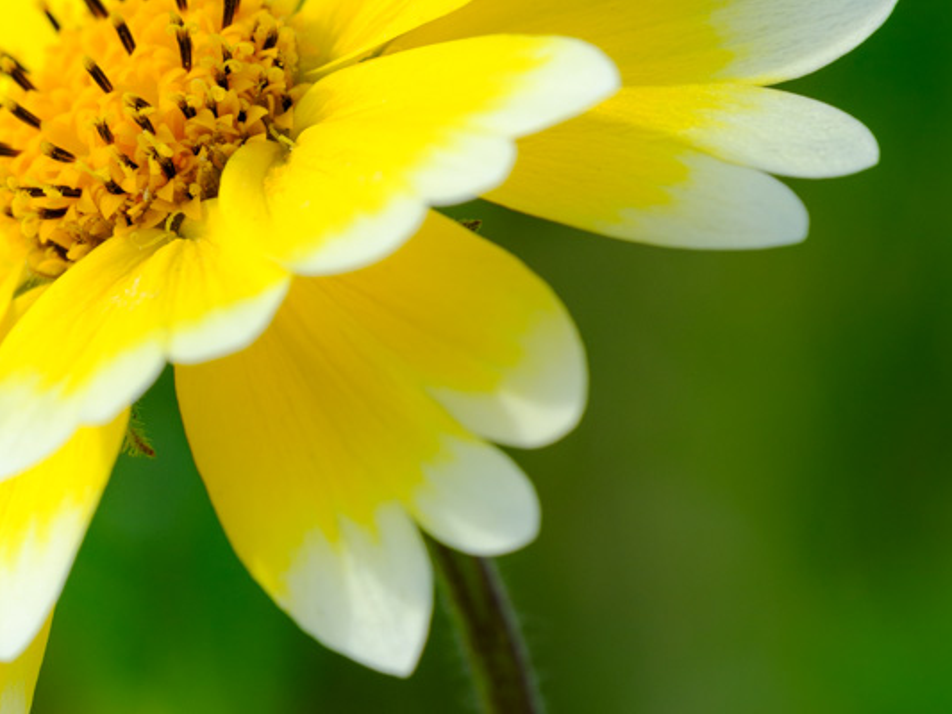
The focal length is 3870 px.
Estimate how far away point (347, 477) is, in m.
0.104
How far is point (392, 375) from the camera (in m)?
0.106
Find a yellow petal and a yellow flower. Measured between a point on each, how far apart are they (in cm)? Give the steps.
Yellow petal: at (690, 15), depth ≈ 10.9 cm
Yellow flower: at (220, 224), depth ≈ 11.1 cm
Offset in the image plane ≈ 1.4 cm
Depth offset = 11.1 - 10.9 = 0.2 cm
Distance = √(offset in the image plane² + depth offset²) = √(1.4² + 0.2²) = 1.4 cm
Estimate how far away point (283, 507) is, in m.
0.105
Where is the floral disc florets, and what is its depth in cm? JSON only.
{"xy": [129, 100], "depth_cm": 11.5}
